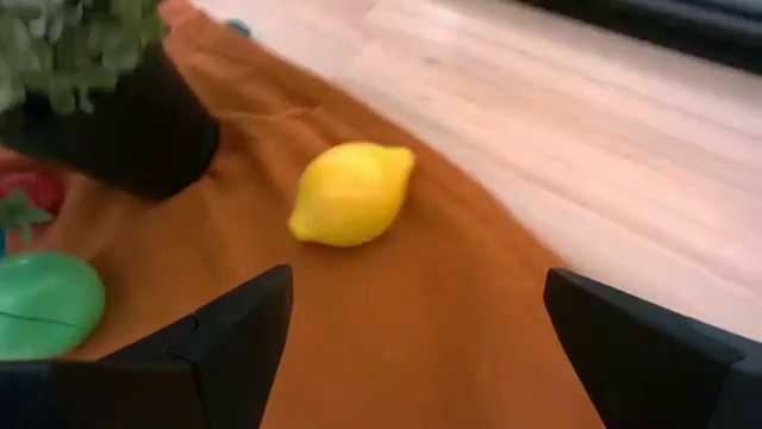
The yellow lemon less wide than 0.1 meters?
yes
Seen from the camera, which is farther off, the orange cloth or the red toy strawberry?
the red toy strawberry
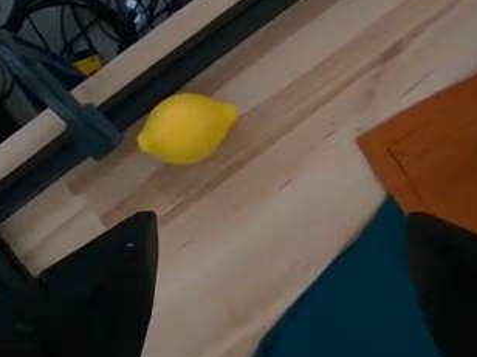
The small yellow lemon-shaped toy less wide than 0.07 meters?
yes
